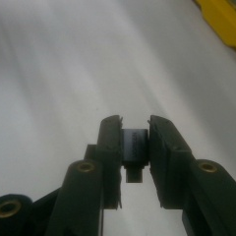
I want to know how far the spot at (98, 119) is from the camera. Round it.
about 19 cm
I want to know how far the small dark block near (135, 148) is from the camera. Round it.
about 9 cm
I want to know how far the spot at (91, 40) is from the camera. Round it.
about 23 cm
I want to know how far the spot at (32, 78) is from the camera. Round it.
about 20 cm
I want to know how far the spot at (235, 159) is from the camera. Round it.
about 18 cm
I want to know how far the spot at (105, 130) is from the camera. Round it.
about 9 cm
